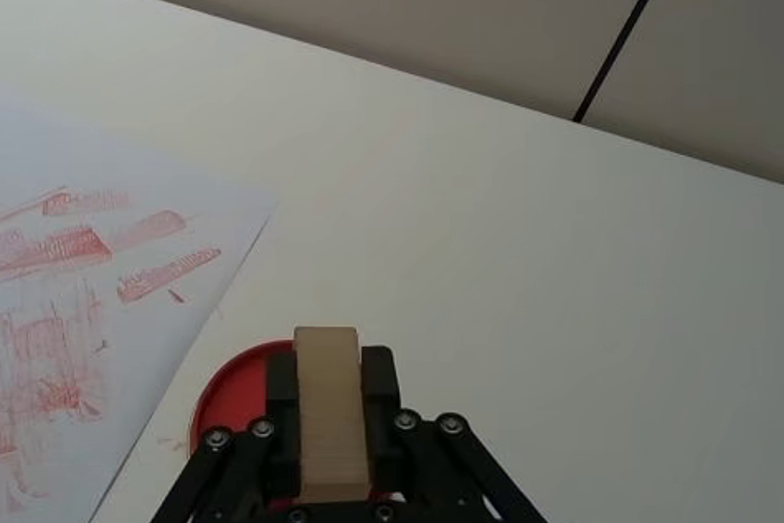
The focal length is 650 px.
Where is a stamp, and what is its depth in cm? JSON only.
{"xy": [332, 413], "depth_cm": 15.4}
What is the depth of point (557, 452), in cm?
22.8
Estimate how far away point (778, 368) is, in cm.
25.4
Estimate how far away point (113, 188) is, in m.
0.272
